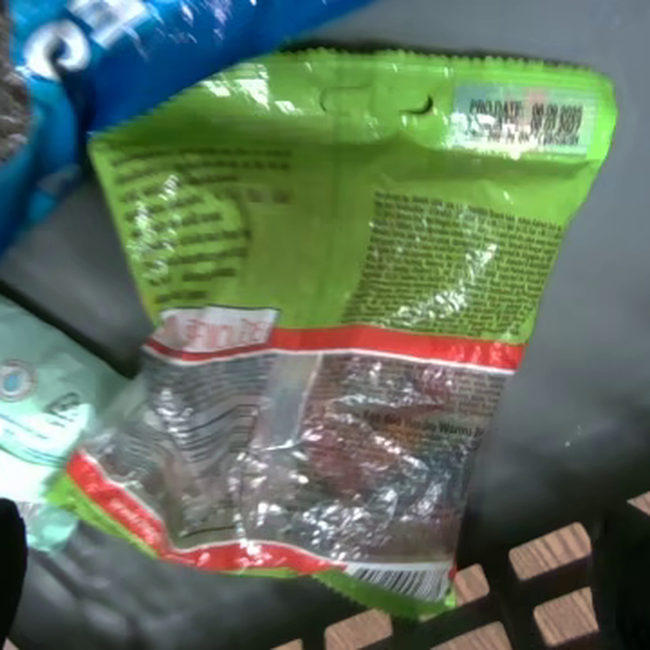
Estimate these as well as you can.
In gripper coordinates, how is the green packet near (334, 325) offset from the fingertips? No need to be exact.
1 cm right; 0 cm up; 7 cm forward.
